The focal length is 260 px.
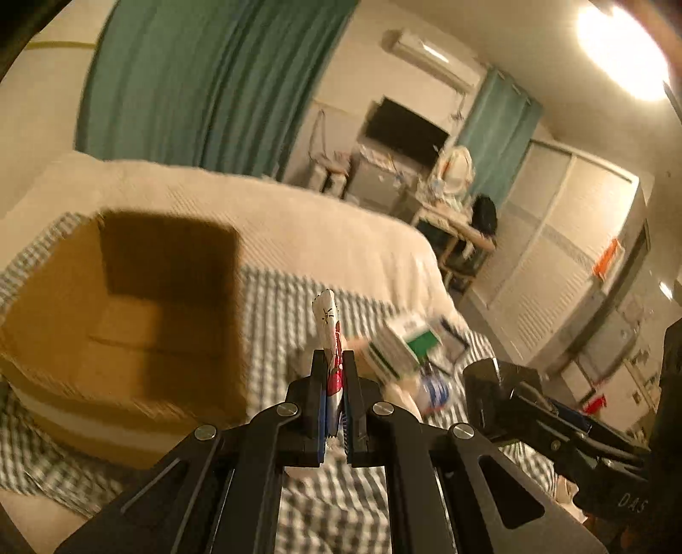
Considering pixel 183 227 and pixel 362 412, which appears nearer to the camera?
pixel 362 412

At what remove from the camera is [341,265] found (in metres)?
0.534

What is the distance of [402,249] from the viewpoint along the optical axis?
0.674 m

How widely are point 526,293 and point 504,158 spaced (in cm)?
132.8

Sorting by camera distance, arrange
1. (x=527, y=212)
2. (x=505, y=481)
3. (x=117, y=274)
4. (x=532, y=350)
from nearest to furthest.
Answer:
1. (x=505, y=481)
2. (x=117, y=274)
3. (x=532, y=350)
4. (x=527, y=212)

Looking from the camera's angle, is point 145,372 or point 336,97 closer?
point 145,372

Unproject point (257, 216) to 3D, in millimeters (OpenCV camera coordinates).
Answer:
(-154, -156, 516)

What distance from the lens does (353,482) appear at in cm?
23.7

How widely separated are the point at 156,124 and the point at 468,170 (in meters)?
2.458

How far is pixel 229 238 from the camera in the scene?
0.968ft

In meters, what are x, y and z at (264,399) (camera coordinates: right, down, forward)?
(-0.077, 0.125, 0.280)

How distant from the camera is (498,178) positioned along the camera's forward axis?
201.5 cm

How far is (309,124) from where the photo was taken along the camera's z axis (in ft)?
5.873

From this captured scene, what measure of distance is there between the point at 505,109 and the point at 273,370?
2856 mm

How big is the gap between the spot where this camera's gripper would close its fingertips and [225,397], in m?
0.186

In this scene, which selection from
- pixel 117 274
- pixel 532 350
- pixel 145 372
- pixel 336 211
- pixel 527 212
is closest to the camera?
pixel 145 372

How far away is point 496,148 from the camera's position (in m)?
1.860

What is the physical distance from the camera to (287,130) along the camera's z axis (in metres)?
1.810

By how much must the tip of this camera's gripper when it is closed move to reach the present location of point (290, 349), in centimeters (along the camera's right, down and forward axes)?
(-5.7, 4.6, 22.6)

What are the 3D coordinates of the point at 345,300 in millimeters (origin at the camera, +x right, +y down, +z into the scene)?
(25, 16, 473)

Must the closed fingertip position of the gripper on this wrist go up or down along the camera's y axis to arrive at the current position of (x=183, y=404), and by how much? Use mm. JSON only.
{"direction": "down", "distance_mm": 87}

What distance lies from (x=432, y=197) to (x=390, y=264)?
176.6 cm

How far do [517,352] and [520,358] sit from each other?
0.065 meters

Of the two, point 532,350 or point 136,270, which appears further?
point 532,350

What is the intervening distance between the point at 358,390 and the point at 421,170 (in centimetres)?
238.8

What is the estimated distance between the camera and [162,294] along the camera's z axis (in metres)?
0.312

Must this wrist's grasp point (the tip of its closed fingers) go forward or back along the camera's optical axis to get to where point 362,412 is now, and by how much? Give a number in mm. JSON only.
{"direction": "back", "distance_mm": 49}
